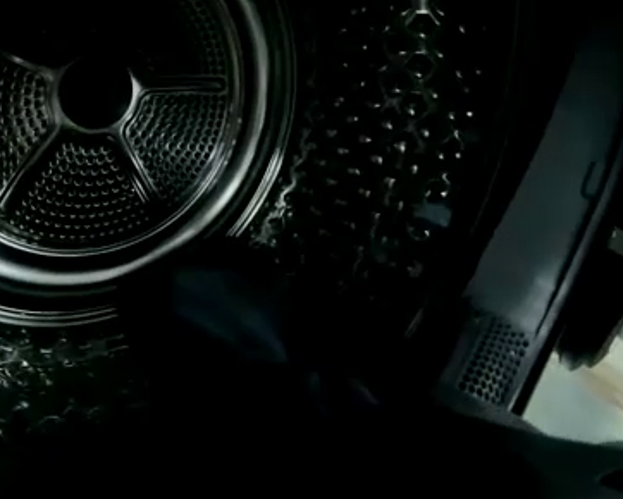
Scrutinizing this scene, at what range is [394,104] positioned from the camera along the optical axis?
0.307 m

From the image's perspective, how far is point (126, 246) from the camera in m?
0.329

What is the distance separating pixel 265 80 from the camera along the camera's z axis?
1.218 feet

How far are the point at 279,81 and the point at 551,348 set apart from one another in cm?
46.8

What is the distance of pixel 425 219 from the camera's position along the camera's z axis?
11.99 inches

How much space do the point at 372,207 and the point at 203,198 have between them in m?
0.261

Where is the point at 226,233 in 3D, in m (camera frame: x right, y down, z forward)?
(-0.144, -0.029, 0.430)

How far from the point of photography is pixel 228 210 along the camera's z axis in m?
0.418

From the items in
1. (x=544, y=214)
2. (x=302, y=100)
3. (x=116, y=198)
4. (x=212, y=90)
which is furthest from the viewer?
(x=302, y=100)

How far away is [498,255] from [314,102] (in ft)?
1.154

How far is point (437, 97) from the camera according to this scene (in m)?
0.270

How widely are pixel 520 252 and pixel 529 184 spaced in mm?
53

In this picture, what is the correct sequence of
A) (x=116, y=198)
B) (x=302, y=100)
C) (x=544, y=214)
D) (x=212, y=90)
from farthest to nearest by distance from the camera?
(x=302, y=100), (x=212, y=90), (x=116, y=198), (x=544, y=214)

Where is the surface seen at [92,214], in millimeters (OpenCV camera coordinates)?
(-291, -55, 289)

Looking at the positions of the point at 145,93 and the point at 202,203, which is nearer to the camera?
the point at 145,93

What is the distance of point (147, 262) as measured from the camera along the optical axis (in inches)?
13.61

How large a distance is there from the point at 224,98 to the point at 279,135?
105mm

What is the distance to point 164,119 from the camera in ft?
1.053

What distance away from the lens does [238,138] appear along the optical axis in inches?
15.75

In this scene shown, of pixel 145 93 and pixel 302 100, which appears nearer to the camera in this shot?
pixel 145 93

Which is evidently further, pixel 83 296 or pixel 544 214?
pixel 83 296

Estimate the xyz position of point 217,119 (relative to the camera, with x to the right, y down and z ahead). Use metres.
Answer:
(-0.145, -0.205, 0.380)

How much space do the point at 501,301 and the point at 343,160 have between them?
289mm
